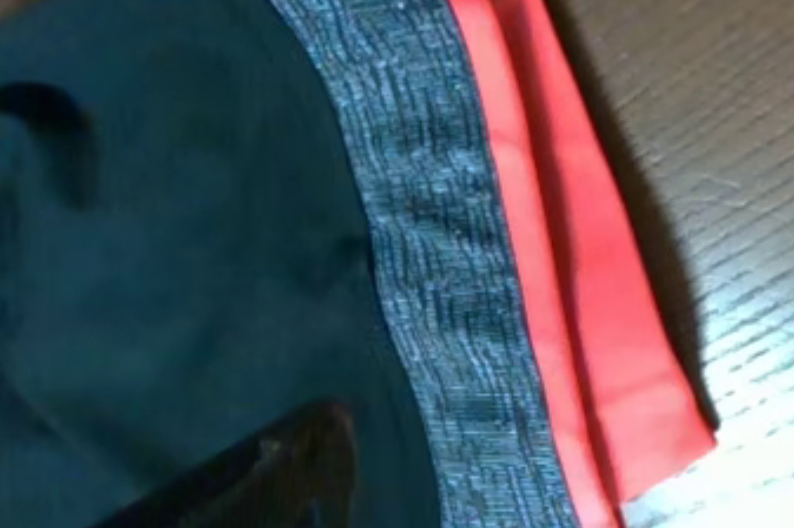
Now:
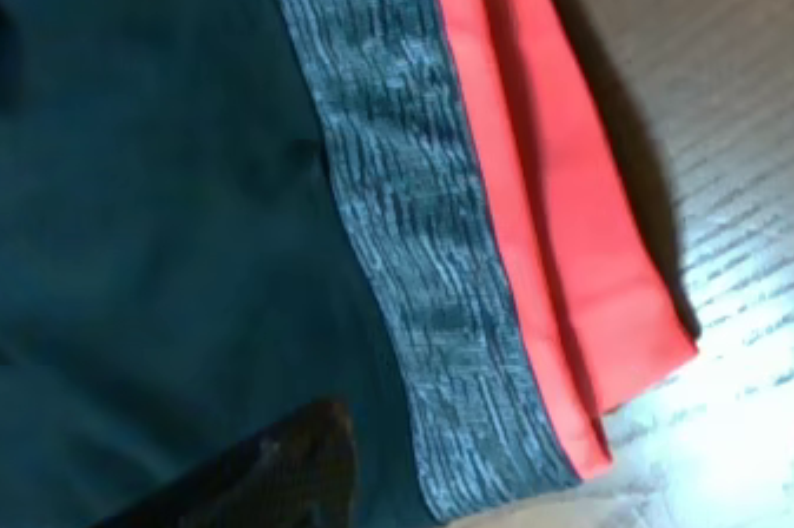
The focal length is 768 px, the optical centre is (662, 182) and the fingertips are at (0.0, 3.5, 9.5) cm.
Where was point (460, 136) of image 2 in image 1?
[499, 240]
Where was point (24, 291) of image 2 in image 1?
[75, 369]
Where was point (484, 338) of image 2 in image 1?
[514, 430]
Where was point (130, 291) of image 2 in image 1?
[176, 373]
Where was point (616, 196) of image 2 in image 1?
[643, 296]
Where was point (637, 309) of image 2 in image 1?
[660, 403]
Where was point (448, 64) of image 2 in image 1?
[490, 173]
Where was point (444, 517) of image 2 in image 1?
out of view
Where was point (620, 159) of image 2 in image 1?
[648, 262]
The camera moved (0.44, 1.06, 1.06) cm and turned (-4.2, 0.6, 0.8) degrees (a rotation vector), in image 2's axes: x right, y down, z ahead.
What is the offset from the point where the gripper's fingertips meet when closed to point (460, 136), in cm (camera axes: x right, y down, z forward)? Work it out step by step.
Same point in image 1: (499, 240)
Lens distortion: small
Corrected for the turn = (499, 240) rotated by (4.2, -0.6, -0.8) degrees = (492, 186)
Shift in y = 186 - 136 = 50 px
Pixels from centre = 186 - 182 = 4 px
Depth = (focal length · move down - pixels from centre · move ahead) / shift = (768 · 1.06 - 4 · 1.06) / 50 = (814.08 - 4.24) / 50 = 809.84 / 50 = 16.2 cm
Right of the camera = (x - centre x) · depth / focal length = (460 - 662) · 16.2 / 768 = -4.3 cm
Down from the camera = (y - centre y) · depth / focal length = (136 - 182) · 16.2 / 768 = -1.0 cm
From the fingertips = (right, down, depth) - fingertips = (-4.3, -1.0, 16.2) - (0.0, 3.5, 9.5) = (-4.3, -4.5, 6.7) cm
Would closing now pinch that exact spot? no
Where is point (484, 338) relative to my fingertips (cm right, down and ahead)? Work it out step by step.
Same point in image 1: (514, 430)
Lens distortion: small
Corrected for the turn = (514, 430) rotated by (4.2, -0.6, -0.8) degrees = (512, 372)
Shift in y = 372 - 338 = 34 px
Pixels from centre = 372 - 182 = 190 px
Depth = (focal length · move down - pixels from centre · move ahead) / shift = (768 · 1.06 - 190 · 1.06) / 34 = (814.08 - 201.4) / 34 = 612.68 / 34 = 18.0 cm
Right of the camera = (x - centre x) · depth / focal length = (484 - 662) · 18.0 / 768 = -4.2 cm
Down from the camera = (y - centre y) · depth / focal length = (338 - 182) · 18.0 / 768 = 3.7 cm
From the fingertips = (right, down, depth) - fingertips = (-4.2, 3.7, 18.0) - (0.0, 3.5, 9.5) = (-4.2, 0.2, 8.5) cm
Would closing now pinch that exact spot? no
